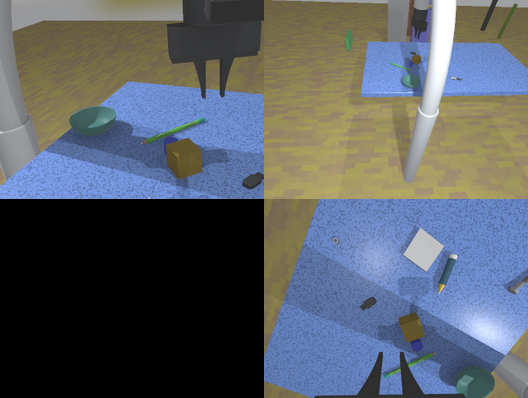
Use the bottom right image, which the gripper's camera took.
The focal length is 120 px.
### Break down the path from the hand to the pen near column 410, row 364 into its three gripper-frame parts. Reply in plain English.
4.4 cm to the right, 12.3 cm down and 12.3 cm forward in the gripper frame.

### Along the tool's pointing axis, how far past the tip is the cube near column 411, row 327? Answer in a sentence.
It's 8.9 cm.

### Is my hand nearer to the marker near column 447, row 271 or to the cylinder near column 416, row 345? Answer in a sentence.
The closer one is the cylinder.

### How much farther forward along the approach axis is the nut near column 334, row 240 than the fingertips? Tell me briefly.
The nut near column 334, row 240: 12.5 cm.

